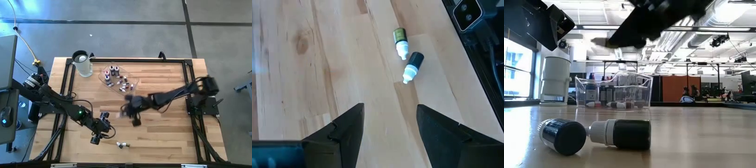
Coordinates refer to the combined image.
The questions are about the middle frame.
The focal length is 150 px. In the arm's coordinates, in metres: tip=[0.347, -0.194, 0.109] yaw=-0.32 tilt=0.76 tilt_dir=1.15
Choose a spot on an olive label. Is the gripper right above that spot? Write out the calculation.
Olive label: at (400, 41)
Going straight down, the gripper lands at: (381, 128)
Error right in the picture ≈ 0.027 m
Error up in the picture ≈ 0.121 m
Picture right, in the arm's axes = (cos(yaw), sin(yaw)) = (cos(-0.32), sin(-0.32)) = (0.949, -0.315)
Picture up, in the arm's axes = (-sin(yaw), cos(yaw)) = (0.315, 0.949)
Move = error right × picture right + error up × picture up = 0.027 × (0.949, -0.315) + 0.121 × (0.315, 0.949) = (0.064, 0.106) m
New position = tip + move = (0.347, -0.194) + (0.064, 0.106) = (0.411, -0.088) m
Length of the move = √(0.064² + 0.106²) = 0.124 m
Lined up (within 0.02 m)? 0.124 ≥ 0.02, so no
